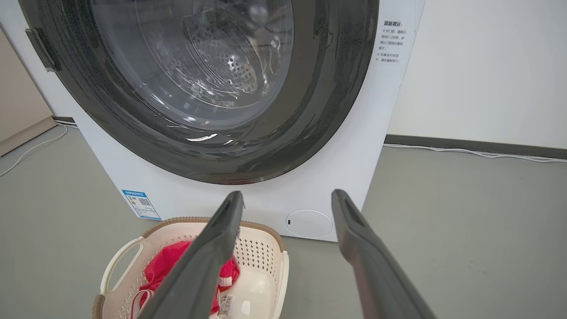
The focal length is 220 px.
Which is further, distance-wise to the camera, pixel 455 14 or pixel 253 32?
pixel 455 14

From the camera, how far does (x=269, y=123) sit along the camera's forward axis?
0.372 meters

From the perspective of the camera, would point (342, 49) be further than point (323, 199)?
No

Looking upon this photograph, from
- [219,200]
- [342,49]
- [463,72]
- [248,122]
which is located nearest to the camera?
[342,49]

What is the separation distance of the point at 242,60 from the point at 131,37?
196 mm

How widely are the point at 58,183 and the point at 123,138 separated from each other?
689 mm

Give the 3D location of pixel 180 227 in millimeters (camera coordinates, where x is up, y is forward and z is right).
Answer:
(-111, 466, -221)

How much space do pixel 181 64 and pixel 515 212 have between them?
1015 millimetres

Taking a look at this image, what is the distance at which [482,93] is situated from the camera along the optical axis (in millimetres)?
799

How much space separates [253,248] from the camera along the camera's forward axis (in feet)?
1.586

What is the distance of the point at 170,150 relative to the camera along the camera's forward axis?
42.4cm

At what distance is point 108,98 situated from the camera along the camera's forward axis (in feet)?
1.278

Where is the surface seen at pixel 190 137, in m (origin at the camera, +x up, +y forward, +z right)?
(0.074, 0.411, -0.176)

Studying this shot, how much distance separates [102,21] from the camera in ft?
1.112

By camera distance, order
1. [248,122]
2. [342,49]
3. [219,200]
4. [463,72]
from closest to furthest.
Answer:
[342,49], [248,122], [219,200], [463,72]

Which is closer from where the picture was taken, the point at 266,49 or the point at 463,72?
the point at 266,49

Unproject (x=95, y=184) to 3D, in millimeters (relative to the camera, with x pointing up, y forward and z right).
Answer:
(-31, 806, -712)

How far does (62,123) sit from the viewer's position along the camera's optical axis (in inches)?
45.65

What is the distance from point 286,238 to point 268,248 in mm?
165

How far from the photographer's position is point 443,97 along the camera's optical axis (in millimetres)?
838

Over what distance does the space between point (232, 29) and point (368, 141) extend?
0.977ft

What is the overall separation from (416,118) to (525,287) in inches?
25.95

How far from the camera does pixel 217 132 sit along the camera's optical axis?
15.89 inches
